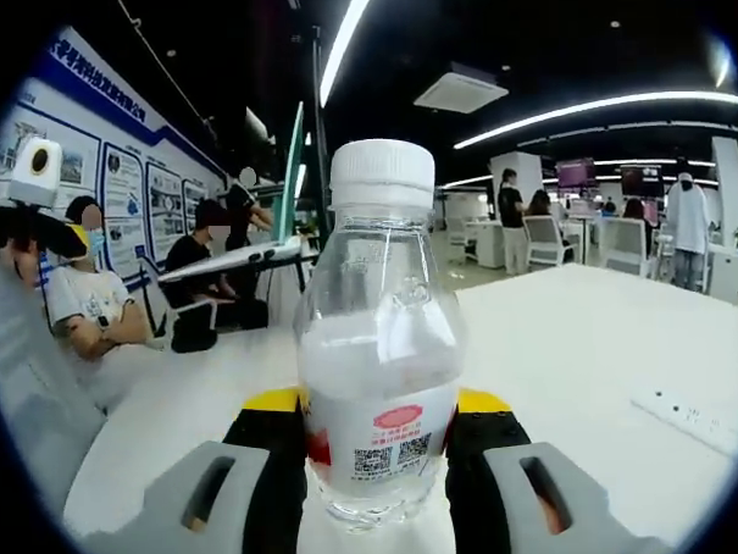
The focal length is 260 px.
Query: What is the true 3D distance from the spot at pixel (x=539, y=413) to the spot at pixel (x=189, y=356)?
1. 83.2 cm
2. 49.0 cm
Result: 2.
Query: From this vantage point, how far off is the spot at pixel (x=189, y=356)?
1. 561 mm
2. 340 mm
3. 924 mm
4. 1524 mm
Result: 2.
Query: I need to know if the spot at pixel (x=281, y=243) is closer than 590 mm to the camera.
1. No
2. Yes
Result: 2.
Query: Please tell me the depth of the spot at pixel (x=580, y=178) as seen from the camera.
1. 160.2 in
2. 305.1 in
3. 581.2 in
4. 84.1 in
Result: 4.
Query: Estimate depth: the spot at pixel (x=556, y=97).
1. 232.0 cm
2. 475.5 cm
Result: 1.
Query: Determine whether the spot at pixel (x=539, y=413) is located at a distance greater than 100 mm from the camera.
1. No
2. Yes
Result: 2.
